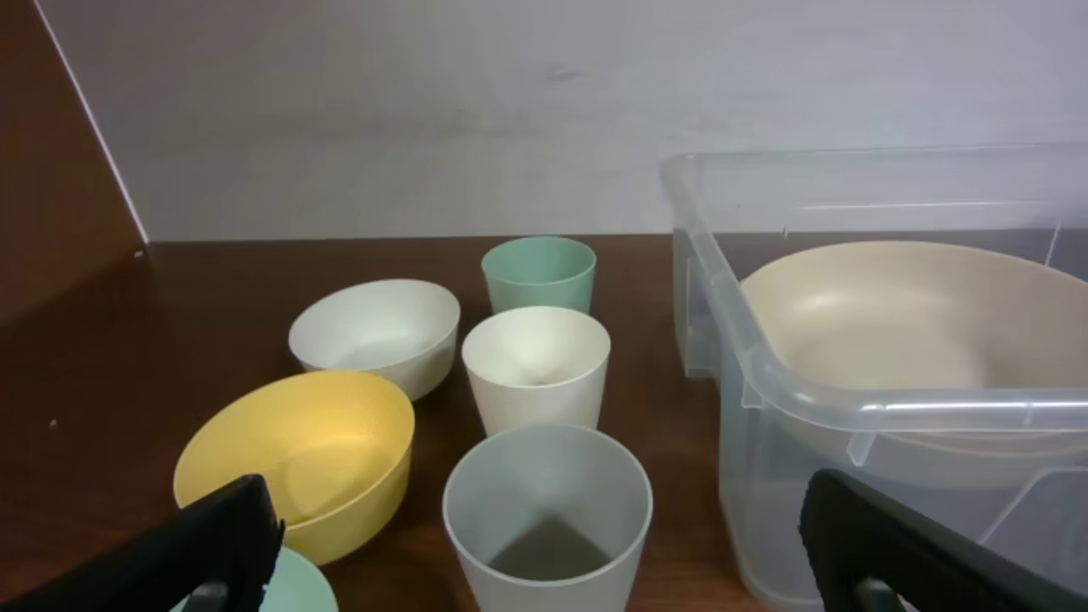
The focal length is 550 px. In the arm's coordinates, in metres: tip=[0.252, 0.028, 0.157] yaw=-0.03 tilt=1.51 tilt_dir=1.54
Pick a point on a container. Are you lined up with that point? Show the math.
Container: at (995, 198)
Going straight down, the gripper lands: below the picture
Gap right in the picture ≈ 0.316 m
Gap up in the picture ≈ 0.309 m
Picture right, in the arm's axes = (cos(yaw), sin(yaw)) = (cos(-0.03), sin(-0.03)) = (1.000, -0.030)
Picture up, in the arm's axes = (-sin(yaw), cos(yaw)) = (0.030, 1.000)
Move = gap right × picture right + gap up × picture up = 0.316 × (1.000, -0.030) + 0.309 × (0.030, 1.000) = (0.325, 0.300) m
Target = tip + move = (0.252, 0.028) + (0.325, 0.300) = (0.577, 0.328) m
Distance to move = √(0.325² + 0.300²) = 0.442 m
Lined up (within 0.02 m)? 0.442 ≥ 0.02, so no
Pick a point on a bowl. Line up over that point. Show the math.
Bowl: at (315, 432)
Going straight down, the gripper lands: below the picture
Gap right in the picture ≈ -0.151 m
Gap up in the picture ≈ 0.192 m
Picture right, in the arm's axes = (cos(yaw), sin(yaw)) = (cos(-0.03), sin(-0.03)) = (1.000, -0.030)
Picture up, in the arm's axes = (-sin(yaw), cos(yaw)) = (0.030, 1.000)
Move = gap right × picture right + gap up × picture up = -0.151 × (1.000, -0.030) + 0.192 × (0.030, 1.000) = (-0.145, 0.197) m
Target = tip + move = (0.252, 0.028) + (-0.145, 0.197) = (0.107, 0.225) m
Distance to move = √((-0.145)² + 0.197²) = 0.245 m
Lined up before the move (within 0.02 m)? 0.245 ≥ 0.02, so no
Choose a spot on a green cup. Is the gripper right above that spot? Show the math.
Green cup: at (541, 266)
Going straight down, the gripper lands: below the picture
Gap right in the picture ≈ -0.008 m
Gap up in the picture ≈ 0.305 m
Picture right, in the arm's axes = (cos(yaw), sin(yaw)) = (cos(-0.03), sin(-0.03)) = (1.000, -0.030)
Picture up, in the arm's axes = (-sin(yaw), cos(yaw)) = (0.030, 1.000)
Move = gap right × picture right + gap up × picture up = -0.008 × (1.000, -0.030) + 0.305 × (0.030, 1.000) = (0.001, 0.305) m
Target = tip + move = (0.252, 0.028) + (0.001, 0.305) = (0.253, 0.333) m
Distance to move = √(0.001² + 0.305²) = 0.305 m
Lined up (within 0.02 m)? 0.305 ≥ 0.02, so no
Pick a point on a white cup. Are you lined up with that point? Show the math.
White cup: at (534, 351)
Going straight down, the gripper lands: below the picture
Gap right in the picture ≈ -0.012 m
Gap up in the picture ≈ 0.208 m
Picture right, in the arm's axes = (cos(yaw), sin(yaw)) = (cos(-0.03), sin(-0.03)) = (1.000, -0.030)
Picture up, in the arm's axes = (-sin(yaw), cos(yaw)) = (0.030, 1.000)
Move = gap right × picture right + gap up × picture up = -0.012 × (1.000, -0.030) + 0.208 × (0.030, 1.000) = (-0.006, 0.208) m
Target = tip + move = (0.252, 0.028) + (-0.006, 0.208) = (0.246, 0.236) m
Distance to move = √((-0.006)² + 0.208²) = 0.208 m
Lined up (within 0.02 m)? 0.208 ≥ 0.02, so no
